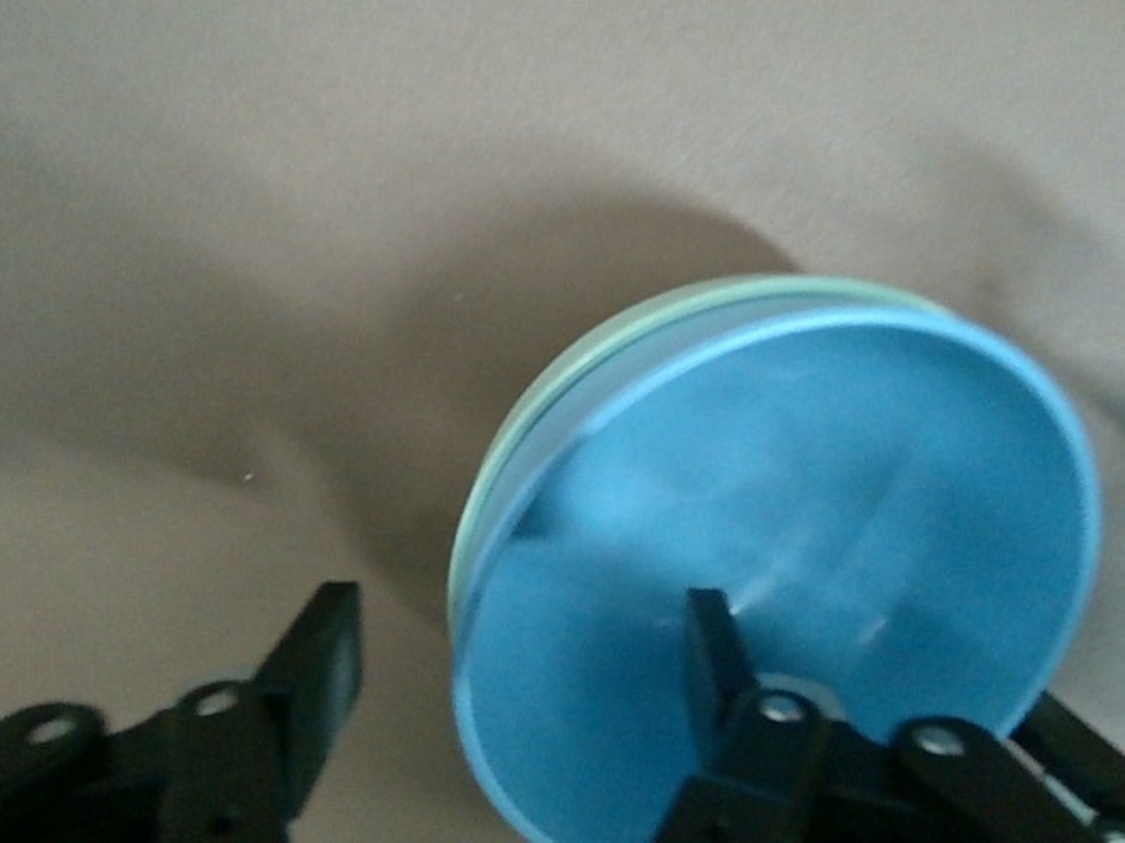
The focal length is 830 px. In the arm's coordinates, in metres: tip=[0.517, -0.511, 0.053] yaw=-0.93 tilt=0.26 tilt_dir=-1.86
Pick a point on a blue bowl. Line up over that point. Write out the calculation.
Blue bowl: at (853, 465)
Going straight down, the gripper lands at: (517, 625)
Offset right in the image ≈ 0.081 m
Offset up in the image ≈ 0.022 m
Image right, in the arm's axes = (cos(yaw), sin(yaw)) = (cos(-0.93), sin(-0.93)) = (0.598, -0.802)
Image up, in the arm's axes = (-sin(yaw), cos(yaw)) = (0.802, 0.598)
Move = offset right * image right + offset up * image up = 0.081 * (0.598, -0.802) + 0.022 * (0.802, 0.598) = (0.066, -0.052) m
Goal = tip + move = (0.517, -0.511) + (0.066, -0.052) = (0.583, -0.563) m
Distance to move = sqrt(0.066^2 + (-0.052)^2) = 0.084 m
Lined up before moving (within 0.02 m)? 0.084 >= 0.02, so no
